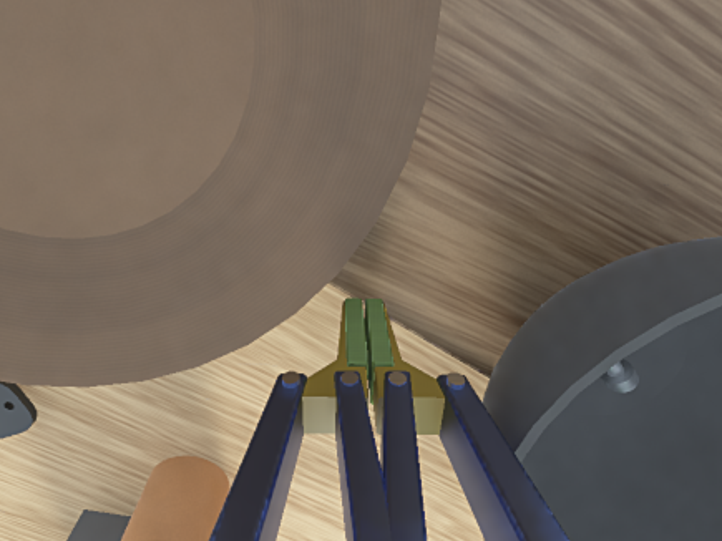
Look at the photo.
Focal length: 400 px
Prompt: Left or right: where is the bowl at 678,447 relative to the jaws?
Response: right

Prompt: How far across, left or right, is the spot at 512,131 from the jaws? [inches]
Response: right 1.9in

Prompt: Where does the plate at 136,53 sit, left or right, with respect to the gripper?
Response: left

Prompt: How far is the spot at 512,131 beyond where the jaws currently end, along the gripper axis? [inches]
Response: 0.5in

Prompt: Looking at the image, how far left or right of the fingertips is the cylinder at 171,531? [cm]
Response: left 6.9cm

